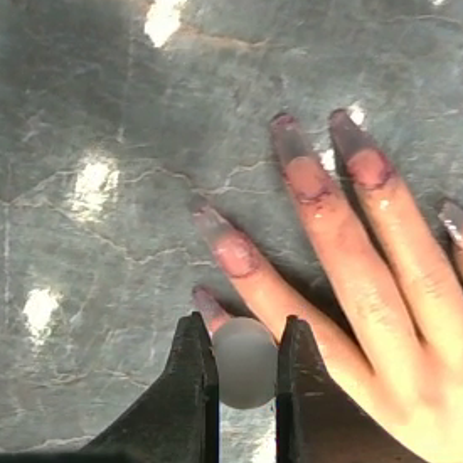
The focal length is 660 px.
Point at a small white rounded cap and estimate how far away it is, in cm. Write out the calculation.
Pixel: (248, 371)
Opposite edges: (244, 317), (244, 408)
Size in pixels = 408 - 317 = 91 px
Physical size ≈ 1.9 cm
Depth = focal length * physical size / size in pixels = 660 * 1.9 / 91 = 13.8 cm
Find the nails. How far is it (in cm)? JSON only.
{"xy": [288, 137], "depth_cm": 17.7}
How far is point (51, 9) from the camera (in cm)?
14.1
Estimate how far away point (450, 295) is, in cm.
20.3
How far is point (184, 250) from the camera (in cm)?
19.4
